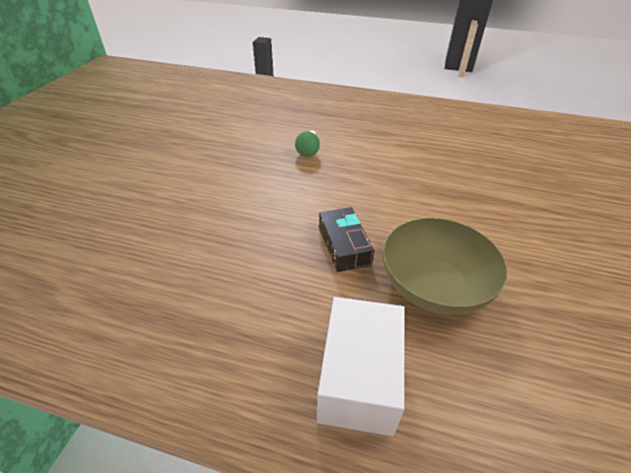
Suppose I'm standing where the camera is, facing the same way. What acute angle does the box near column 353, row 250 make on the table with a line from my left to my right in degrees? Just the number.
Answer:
75
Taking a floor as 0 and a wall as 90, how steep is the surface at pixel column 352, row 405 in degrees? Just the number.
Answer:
89
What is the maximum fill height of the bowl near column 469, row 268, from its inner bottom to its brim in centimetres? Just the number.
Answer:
4.1
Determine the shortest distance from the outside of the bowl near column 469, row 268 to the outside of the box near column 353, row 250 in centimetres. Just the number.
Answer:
1.2
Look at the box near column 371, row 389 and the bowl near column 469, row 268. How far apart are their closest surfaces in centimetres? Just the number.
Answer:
3.0
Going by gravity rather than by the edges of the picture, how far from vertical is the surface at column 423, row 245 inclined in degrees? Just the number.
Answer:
52
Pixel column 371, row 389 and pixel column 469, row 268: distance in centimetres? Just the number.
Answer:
23.1
